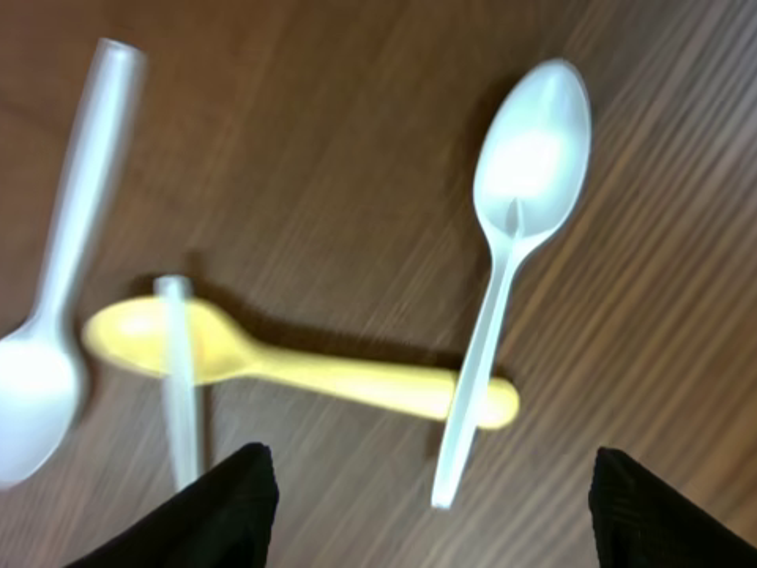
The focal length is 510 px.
> If the robot grabbed at the view's centre and missed the translucent white handle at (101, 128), on which side of the translucent white handle did that attempt land, left or right? Format: JSON
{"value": "right"}
> Sliding the camera sideways to get the translucent white handle out of the shot quickest, which way should it move, right or left? Format: JSON
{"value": "right"}
